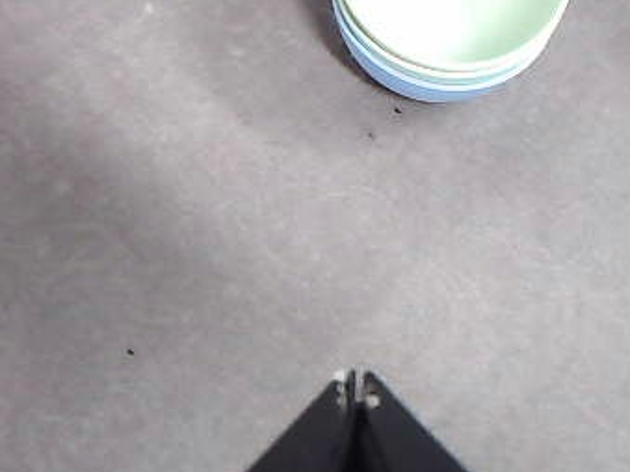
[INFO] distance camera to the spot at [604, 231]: 0.508 meters
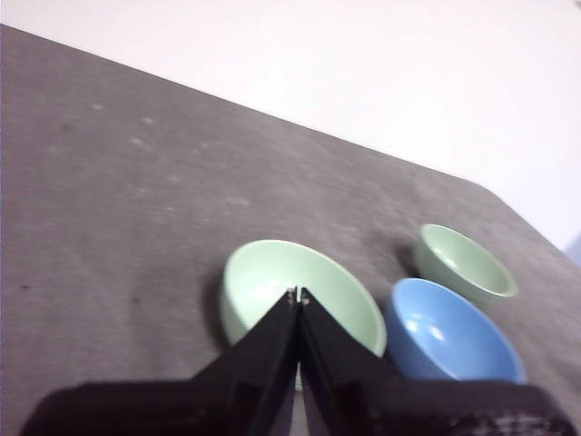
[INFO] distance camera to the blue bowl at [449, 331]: 0.445 meters
